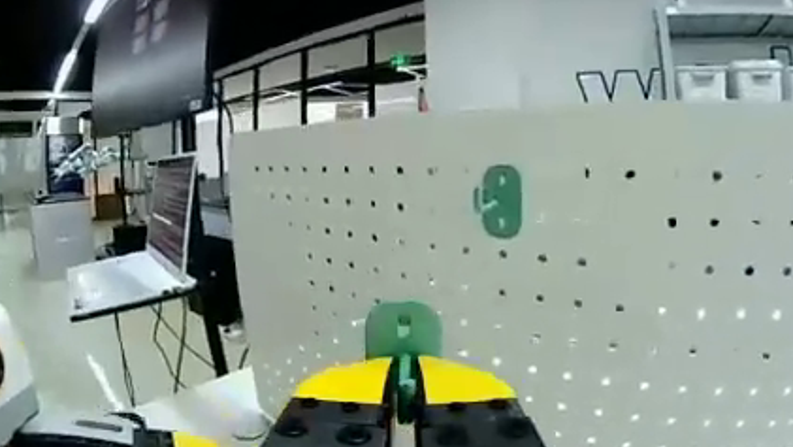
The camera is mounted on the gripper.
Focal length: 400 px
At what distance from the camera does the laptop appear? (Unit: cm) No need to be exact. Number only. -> 77
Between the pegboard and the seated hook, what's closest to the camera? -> pegboard
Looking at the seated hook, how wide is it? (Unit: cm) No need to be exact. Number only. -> 3
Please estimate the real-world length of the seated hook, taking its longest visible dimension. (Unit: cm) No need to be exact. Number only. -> 5
